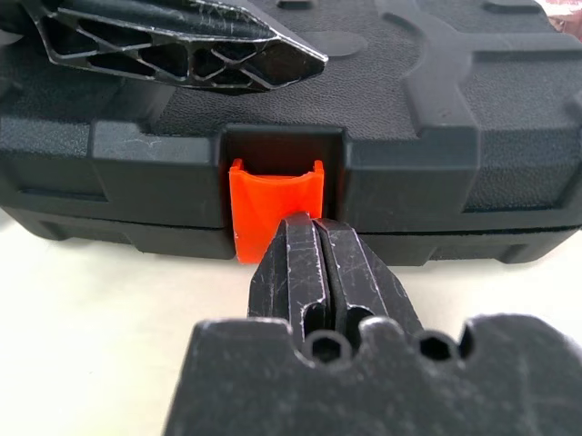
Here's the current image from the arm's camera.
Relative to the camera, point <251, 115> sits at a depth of 4.2 in.
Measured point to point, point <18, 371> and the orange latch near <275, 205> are 4.1 in apart.
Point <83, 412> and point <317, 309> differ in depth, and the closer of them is point <317, 309>.
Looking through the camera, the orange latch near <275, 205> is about 3.9 in away.
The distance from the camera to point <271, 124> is 4.1 in.
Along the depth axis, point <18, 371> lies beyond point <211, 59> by 0.8 in.
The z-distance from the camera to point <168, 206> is 4.5 in.
